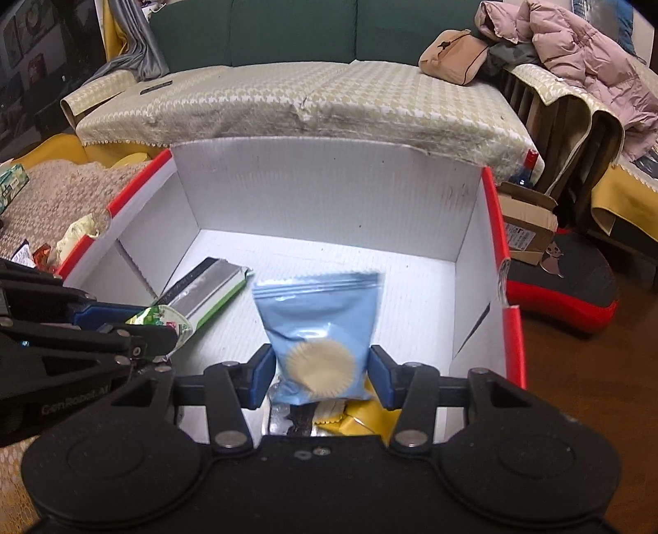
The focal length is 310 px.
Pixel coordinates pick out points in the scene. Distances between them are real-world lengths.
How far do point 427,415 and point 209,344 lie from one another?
0.203m

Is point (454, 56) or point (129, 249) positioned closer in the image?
point (129, 249)

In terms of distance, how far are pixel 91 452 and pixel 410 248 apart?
26.4 centimetres

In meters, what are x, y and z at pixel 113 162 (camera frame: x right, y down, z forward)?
(-0.986, -0.556, 1.112)

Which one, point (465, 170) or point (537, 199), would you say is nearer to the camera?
point (465, 170)

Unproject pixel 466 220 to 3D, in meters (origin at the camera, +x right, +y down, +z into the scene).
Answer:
(0.113, -0.048, 0.221)

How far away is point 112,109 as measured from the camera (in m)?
0.984

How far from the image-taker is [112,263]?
20.0 cm

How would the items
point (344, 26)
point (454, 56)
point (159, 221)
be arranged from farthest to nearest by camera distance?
point (344, 26) > point (454, 56) > point (159, 221)

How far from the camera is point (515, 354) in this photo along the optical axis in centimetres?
10.4

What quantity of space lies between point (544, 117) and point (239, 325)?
0.883m

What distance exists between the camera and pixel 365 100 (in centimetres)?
70.7

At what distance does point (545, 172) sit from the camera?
0.694 metres

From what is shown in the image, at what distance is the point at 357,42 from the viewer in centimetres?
100.6

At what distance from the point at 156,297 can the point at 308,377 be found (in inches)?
8.01

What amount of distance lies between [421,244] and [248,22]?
148.9 cm

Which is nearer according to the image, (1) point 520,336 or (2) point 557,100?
(1) point 520,336

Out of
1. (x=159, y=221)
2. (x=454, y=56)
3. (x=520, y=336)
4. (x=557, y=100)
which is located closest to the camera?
(x=520, y=336)

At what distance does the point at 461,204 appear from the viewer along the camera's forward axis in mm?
212

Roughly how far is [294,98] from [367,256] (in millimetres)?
696

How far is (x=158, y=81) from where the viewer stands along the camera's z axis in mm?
1159

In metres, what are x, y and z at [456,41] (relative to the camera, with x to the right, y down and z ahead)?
(0.480, -0.864, 0.775)

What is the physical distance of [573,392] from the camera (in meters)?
0.588
